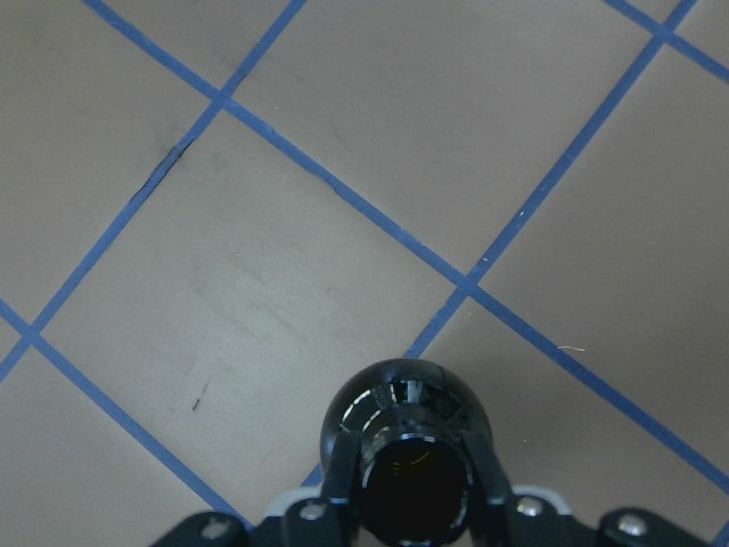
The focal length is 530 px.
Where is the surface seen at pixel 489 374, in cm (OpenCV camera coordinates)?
(8.6, 7.3, 37.9)

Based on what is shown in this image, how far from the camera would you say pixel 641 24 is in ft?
1.29

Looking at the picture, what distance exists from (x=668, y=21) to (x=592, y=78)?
0.233ft

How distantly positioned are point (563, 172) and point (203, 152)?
0.28 m

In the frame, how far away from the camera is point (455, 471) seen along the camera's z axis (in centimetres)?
13.9

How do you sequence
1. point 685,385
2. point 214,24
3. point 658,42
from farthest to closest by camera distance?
1. point 214,24
2. point 658,42
3. point 685,385

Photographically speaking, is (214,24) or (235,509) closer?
(235,509)

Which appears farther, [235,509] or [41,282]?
[41,282]

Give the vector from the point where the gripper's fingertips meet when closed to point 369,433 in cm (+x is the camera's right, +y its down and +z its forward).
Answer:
(-1.2, -0.9, 0.1)

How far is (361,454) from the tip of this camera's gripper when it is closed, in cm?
1.9

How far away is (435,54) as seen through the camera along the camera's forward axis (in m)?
0.41

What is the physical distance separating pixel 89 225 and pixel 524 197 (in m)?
0.34

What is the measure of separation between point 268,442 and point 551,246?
25.2 cm

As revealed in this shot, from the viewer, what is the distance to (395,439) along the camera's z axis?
143 mm

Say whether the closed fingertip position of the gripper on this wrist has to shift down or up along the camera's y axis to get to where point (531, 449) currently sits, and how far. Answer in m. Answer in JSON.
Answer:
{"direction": "down", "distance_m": 0.066}

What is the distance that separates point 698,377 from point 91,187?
47.5 centimetres

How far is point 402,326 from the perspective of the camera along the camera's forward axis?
38.7 centimetres

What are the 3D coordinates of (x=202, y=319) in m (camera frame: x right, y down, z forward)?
(-0.127, 0.036, 0.401)

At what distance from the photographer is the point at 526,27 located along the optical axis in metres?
0.40

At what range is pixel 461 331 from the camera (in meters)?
0.38

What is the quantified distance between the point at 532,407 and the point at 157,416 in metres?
0.28

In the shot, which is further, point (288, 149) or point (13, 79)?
point (13, 79)

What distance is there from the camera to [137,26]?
1.406ft

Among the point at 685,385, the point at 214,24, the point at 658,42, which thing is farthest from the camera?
the point at 214,24

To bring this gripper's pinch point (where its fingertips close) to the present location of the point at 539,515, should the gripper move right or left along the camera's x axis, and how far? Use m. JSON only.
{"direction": "right", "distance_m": 0.024}

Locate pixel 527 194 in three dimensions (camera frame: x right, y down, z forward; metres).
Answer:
(0.117, -0.058, 0.389)

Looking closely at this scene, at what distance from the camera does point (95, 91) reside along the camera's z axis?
1.399 feet
